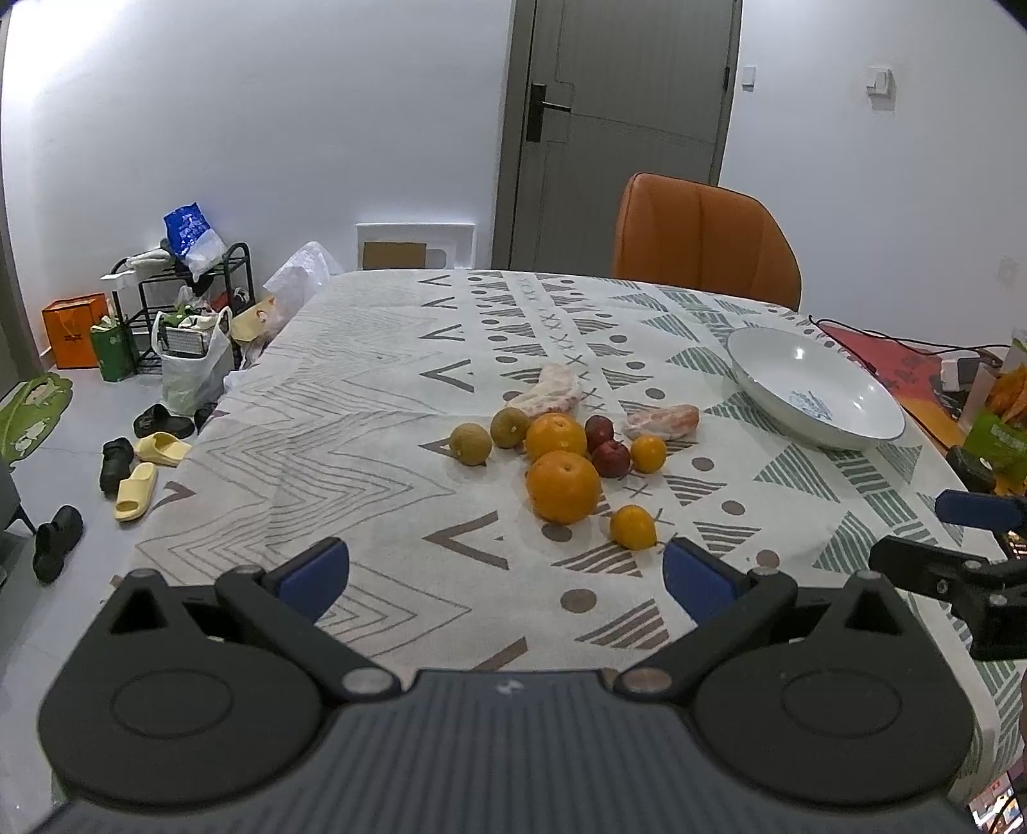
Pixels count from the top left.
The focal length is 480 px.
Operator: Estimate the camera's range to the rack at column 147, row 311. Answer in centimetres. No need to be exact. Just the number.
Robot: 165
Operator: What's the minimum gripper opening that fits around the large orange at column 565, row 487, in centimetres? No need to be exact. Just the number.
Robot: 4
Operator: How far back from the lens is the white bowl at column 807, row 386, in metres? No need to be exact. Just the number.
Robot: 0.44
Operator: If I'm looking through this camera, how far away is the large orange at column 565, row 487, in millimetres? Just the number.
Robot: 253
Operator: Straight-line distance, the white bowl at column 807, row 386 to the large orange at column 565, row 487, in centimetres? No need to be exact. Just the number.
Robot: 36
